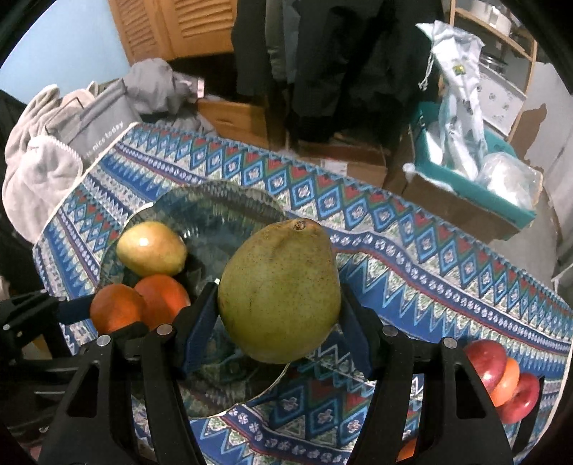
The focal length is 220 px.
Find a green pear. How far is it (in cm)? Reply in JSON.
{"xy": [279, 290], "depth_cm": 8.4}
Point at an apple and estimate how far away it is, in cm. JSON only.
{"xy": [150, 246], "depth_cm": 19.9}
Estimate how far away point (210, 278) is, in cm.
23.2
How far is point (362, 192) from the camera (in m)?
0.251
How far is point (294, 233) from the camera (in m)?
0.094
